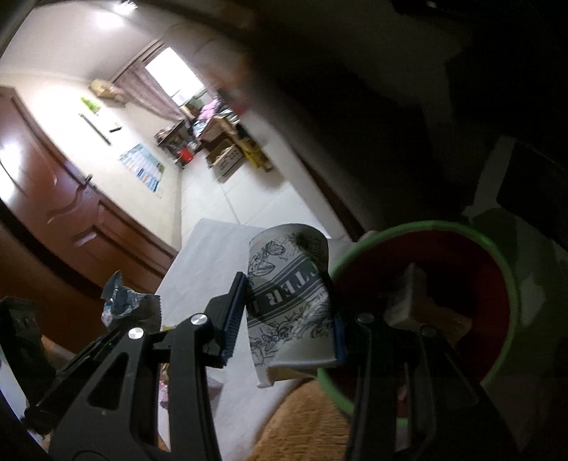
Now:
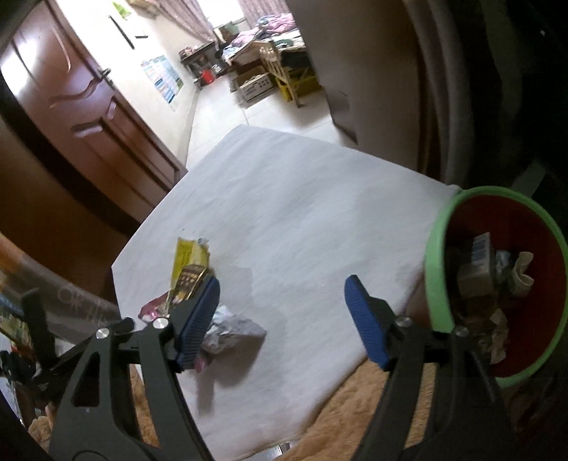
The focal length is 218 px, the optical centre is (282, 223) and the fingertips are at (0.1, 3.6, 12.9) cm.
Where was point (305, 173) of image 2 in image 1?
[241, 262]
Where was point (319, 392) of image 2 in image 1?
[256, 424]
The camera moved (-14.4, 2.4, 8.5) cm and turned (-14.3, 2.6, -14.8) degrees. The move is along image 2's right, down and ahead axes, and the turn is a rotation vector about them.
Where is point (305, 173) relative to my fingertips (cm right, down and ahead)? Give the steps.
Match in image 1: (241, 262)
Lens distortion: small
Corrected for the turn = (241, 262) rotated by (14.3, -2.6, 14.8) degrees = (229, 195)
Disparity in x = 229 − 305 = -76 px
Pixels from centre = 229 − 282 = -53 px
Depth = (focal length × move right − pixels from centre × move ahead) / disparity = (218 × (-14.4) − (-53) × 8.5) / (-76) = (-3139.2 − (-450.5)) / (-76) = -2688.7 / (-76) = 35.4 cm
Right of the camera ≈ 3.8 cm
Down from the camera ≈ -8.3 cm
From the fingertips = (right, down, depth) − fingertips = (3.8, -8.3, 35.4) − (0.1, 3.6, 12.9) = (3.7, -11.9, 22.5) cm
Between the fingers? no
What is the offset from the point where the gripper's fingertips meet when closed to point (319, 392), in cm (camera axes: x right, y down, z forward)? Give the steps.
Match in image 1: (256, 424)
Lens distortion: too large to triangulate
Estimated depth ≈ 17.3 cm
Right of the camera ≈ 3.8 cm
Down from the camera ≈ 17.5 cm
From the fingertips = (right, down, depth) − fingertips = (3.8, 17.5, 17.3) − (0.1, 3.6, 12.9) = (3.7, 13.9, 4.4) cm
Between the fingers? no
